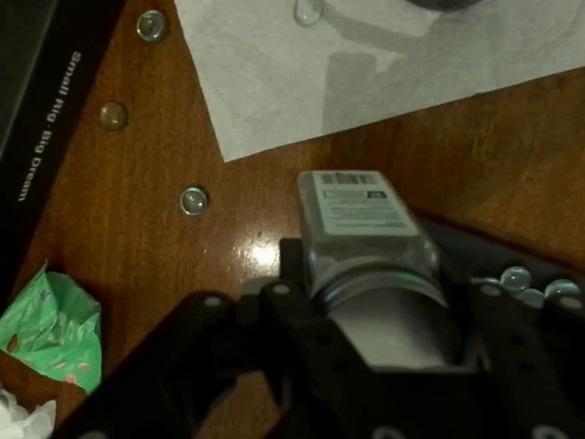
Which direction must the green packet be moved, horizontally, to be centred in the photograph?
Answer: right
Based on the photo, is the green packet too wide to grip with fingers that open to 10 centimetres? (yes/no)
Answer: no
